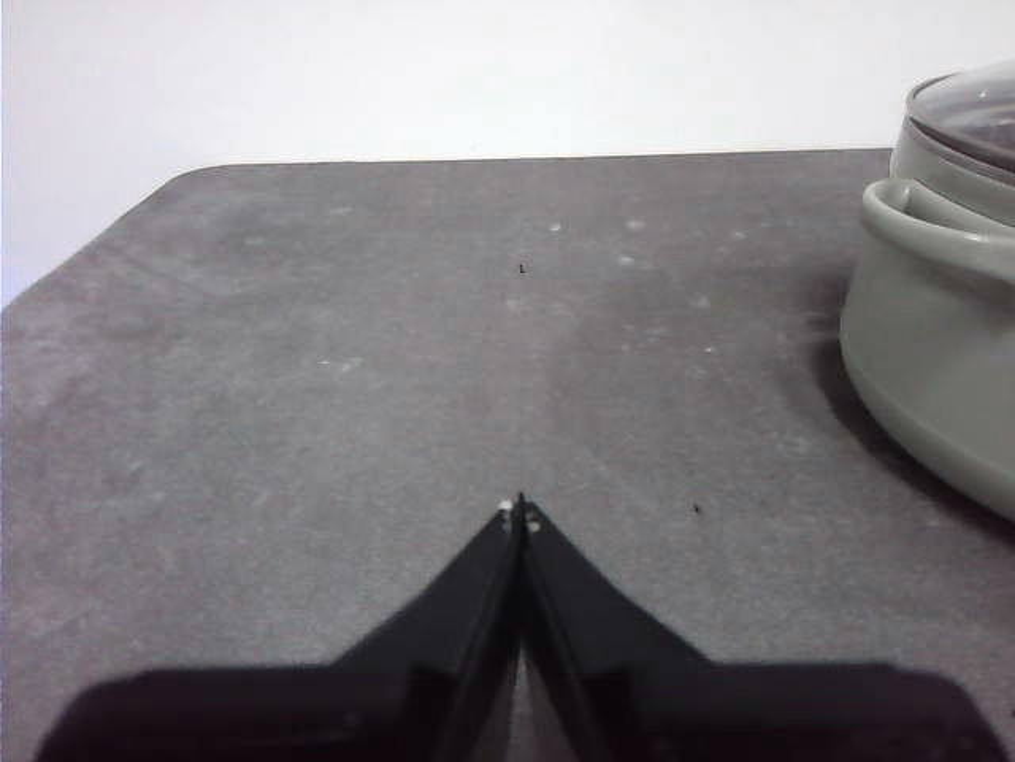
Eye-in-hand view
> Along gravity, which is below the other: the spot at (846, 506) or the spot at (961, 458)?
the spot at (846, 506)
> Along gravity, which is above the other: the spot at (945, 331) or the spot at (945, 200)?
the spot at (945, 200)
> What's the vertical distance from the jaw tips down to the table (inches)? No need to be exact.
about 5 inches
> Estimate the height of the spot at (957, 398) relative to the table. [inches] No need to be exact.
about 2 inches
